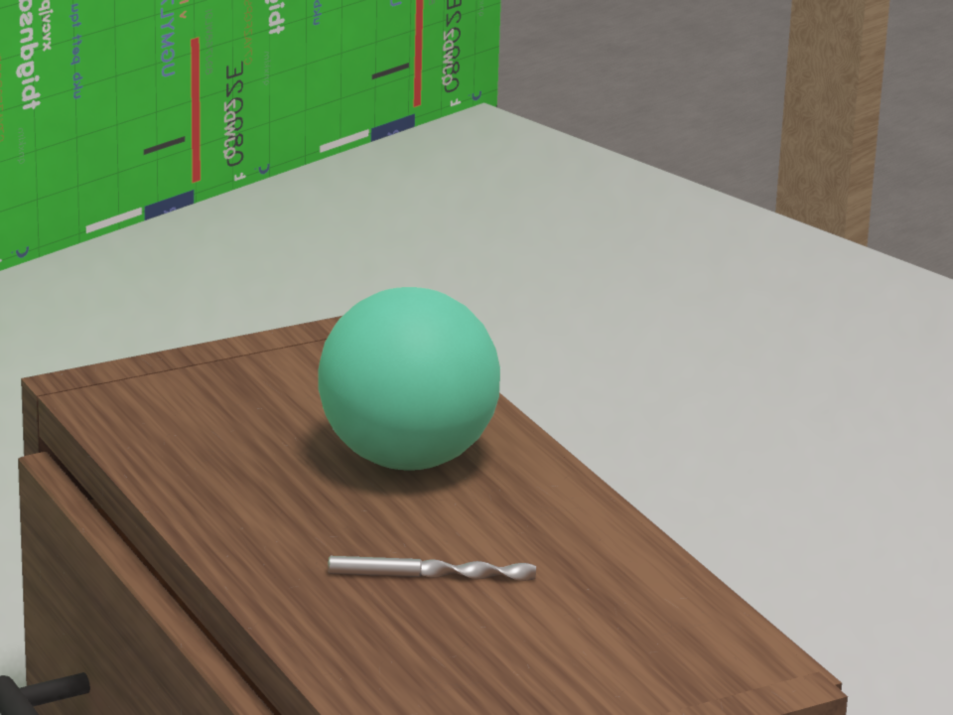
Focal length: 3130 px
The range from the camera to point (208,352) is 123 centimeters.
Checking the ball at (409,378) against point (14,544), the one with less depth is the ball at (409,378).
Along the camera's viewing axis, point (460,445) is 113 centimeters out.
The distance from the camera to point (181,604) exceeds that to point (245,704) by 21 centimeters.
The estimated depth of point (252,386) from the camera is 121 centimeters.
Relative to the camera, point (138,698) sits at a depth of 112 centimeters.
